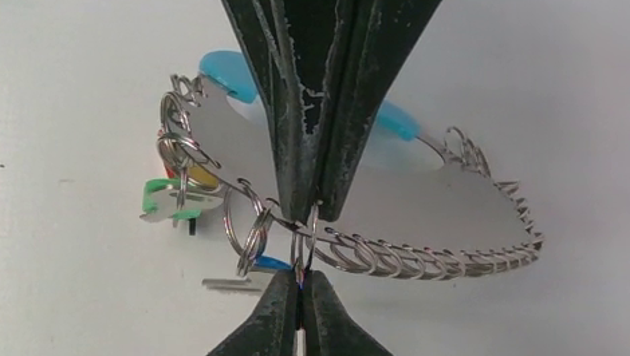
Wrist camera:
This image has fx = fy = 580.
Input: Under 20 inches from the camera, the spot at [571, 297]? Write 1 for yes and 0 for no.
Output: 1
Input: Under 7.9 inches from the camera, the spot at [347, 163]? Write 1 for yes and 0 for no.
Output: 1
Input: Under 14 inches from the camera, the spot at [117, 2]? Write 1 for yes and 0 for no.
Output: 1
